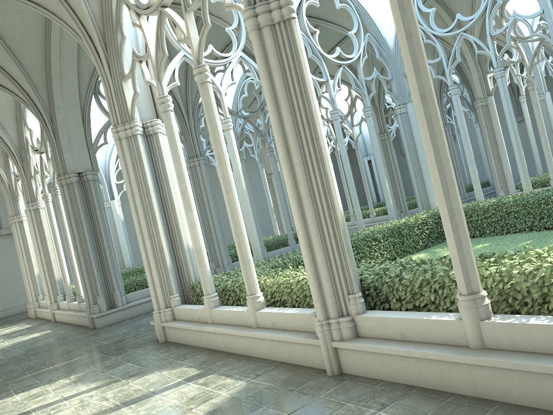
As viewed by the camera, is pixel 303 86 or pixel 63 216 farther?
pixel 63 216

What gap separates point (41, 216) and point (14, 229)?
12.0 feet

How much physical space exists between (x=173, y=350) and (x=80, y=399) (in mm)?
1777

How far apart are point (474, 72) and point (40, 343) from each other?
52.3 ft

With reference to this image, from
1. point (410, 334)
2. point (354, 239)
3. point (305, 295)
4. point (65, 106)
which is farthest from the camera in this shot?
point (65, 106)

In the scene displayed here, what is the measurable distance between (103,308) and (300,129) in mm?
9295

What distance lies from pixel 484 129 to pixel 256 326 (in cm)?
1347

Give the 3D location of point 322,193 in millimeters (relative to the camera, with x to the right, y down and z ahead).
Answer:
(487, -153, 5116)

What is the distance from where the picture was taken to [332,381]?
4.95 metres

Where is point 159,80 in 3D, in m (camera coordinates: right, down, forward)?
(-1.89, -2.03, 7.69)

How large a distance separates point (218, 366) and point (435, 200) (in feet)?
31.0

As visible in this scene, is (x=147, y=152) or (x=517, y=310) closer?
(x=517, y=310)

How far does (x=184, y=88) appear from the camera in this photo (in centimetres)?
1465

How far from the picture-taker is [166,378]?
254 inches

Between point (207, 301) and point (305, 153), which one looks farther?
point (207, 301)

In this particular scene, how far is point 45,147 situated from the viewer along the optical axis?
13.9 meters

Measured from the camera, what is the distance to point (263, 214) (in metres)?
31.8

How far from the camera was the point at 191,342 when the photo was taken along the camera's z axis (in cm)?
798

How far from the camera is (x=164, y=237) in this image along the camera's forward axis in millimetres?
8838

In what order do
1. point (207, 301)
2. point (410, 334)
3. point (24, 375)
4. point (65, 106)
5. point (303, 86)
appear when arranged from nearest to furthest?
point (410, 334)
point (303, 86)
point (207, 301)
point (24, 375)
point (65, 106)

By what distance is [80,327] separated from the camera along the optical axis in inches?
517

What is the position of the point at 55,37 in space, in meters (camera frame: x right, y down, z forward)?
(-5.32, -4.11, 11.56)

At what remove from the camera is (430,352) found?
13.6 ft
